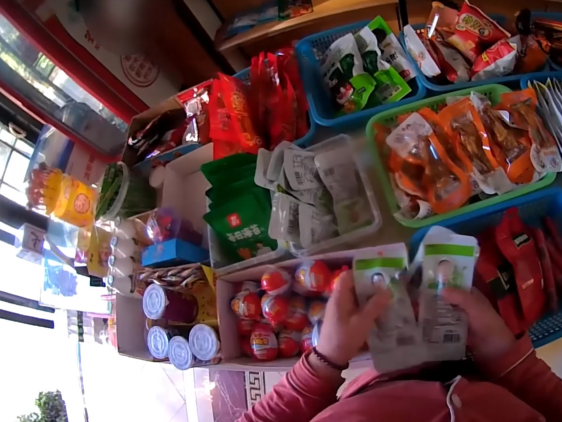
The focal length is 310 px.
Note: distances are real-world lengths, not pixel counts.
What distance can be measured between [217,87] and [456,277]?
0.707 m

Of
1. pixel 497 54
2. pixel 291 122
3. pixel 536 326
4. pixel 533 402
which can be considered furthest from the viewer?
pixel 291 122

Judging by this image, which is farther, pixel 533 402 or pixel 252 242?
pixel 252 242

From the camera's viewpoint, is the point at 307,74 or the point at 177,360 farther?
the point at 307,74

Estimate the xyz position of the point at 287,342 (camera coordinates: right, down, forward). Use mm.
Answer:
(3, 240, 524)

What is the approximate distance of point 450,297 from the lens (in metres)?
0.328

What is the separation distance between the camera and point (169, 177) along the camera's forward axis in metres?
0.789

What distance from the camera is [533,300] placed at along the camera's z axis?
0.344 m

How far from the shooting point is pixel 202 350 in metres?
0.533

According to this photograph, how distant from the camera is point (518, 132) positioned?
16.62 inches

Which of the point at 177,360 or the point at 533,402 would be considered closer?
the point at 533,402

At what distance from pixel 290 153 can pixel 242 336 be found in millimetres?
364

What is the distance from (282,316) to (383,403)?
0.305m

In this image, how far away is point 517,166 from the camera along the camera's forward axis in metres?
0.406

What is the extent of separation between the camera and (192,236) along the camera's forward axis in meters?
0.738

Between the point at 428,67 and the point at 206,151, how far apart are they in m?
0.550

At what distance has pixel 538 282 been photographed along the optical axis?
1.172 ft

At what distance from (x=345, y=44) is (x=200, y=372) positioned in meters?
1.719

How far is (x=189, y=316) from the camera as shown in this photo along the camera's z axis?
0.625 meters

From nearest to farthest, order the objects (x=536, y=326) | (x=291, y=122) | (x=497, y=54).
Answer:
(x=536, y=326)
(x=497, y=54)
(x=291, y=122)

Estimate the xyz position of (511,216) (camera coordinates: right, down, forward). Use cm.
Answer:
(38.6, 0.8, 40.8)

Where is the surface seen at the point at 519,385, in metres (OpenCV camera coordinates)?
(0.277, 0.221, 0.241)

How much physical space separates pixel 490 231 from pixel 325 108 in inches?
17.77
